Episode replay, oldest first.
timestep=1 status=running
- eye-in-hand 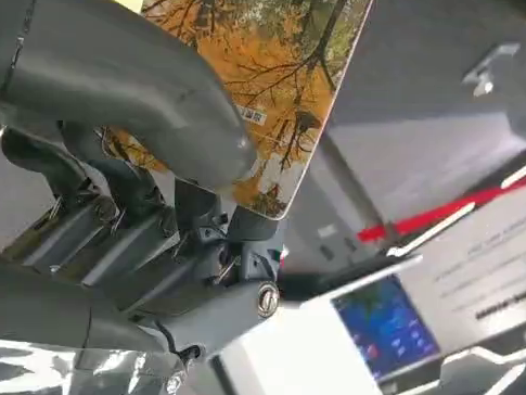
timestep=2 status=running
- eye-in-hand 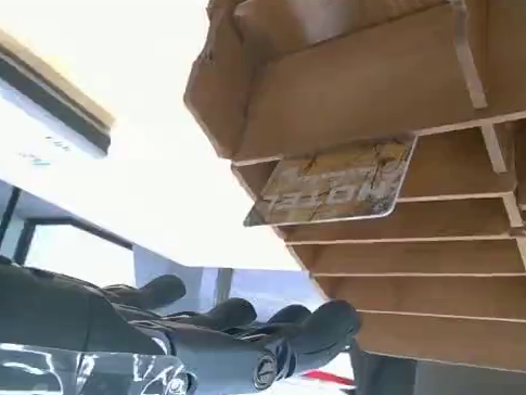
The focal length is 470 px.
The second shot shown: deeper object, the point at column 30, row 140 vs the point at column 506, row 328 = the point at column 30, row 140
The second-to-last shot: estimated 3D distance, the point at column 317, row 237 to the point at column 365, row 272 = 0.5 ft
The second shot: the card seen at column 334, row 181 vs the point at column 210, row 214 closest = the card seen at column 334, row 181
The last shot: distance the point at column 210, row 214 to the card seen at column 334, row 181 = 1.2 ft
